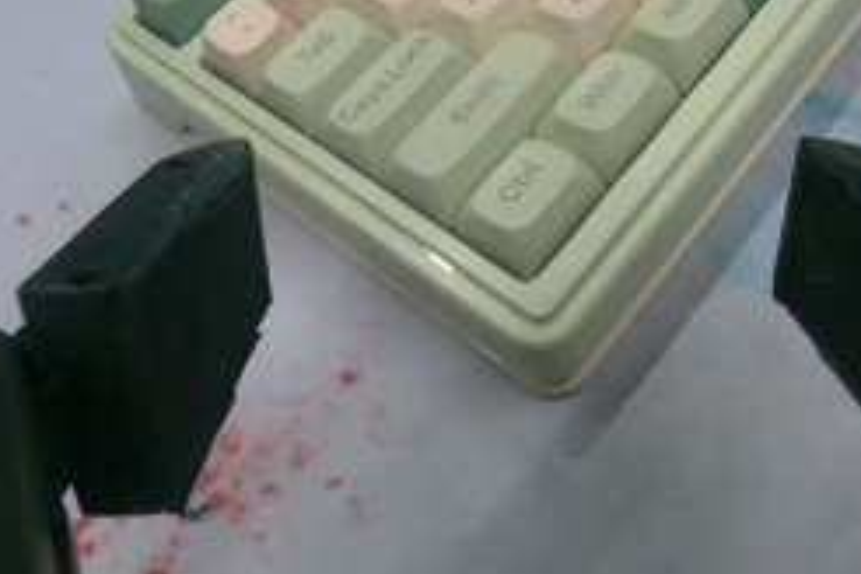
the Ctrl key near [540, 190] measured width (millimeters): 22
spatial distance the keyboard near [505, 19] to the Ctrl key near [540, 190] (millimeters): 44
